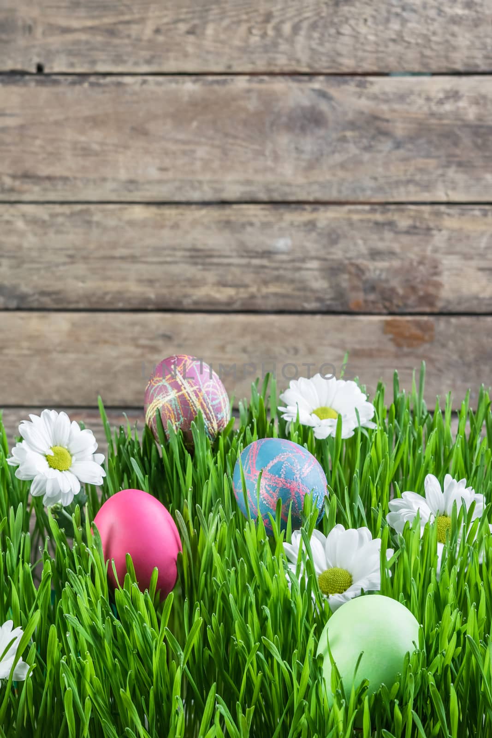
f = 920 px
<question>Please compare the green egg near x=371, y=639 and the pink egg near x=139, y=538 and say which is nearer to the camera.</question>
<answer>The green egg is the nearer one.</answer>
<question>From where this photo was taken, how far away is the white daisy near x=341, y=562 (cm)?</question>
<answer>Its depth is about 43.4 cm.</answer>
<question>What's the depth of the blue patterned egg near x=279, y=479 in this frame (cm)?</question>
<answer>It's 48.6 cm away.</answer>
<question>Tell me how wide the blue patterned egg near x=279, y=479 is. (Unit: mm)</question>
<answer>Around 50 mm, I'd say.</answer>
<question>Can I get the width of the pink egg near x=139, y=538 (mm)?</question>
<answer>39 mm</answer>
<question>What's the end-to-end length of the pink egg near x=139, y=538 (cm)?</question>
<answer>Around 5.6 cm, longest side.</answer>
